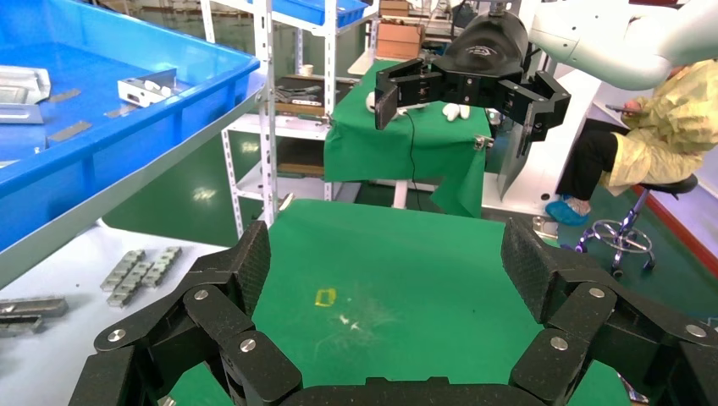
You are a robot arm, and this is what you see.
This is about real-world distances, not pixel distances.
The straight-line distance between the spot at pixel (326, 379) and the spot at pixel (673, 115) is 169.2 centimeters.
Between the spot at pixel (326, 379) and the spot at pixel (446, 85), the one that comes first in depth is the spot at pixel (446, 85).
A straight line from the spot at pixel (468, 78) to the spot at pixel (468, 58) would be 2.2 centimeters long.
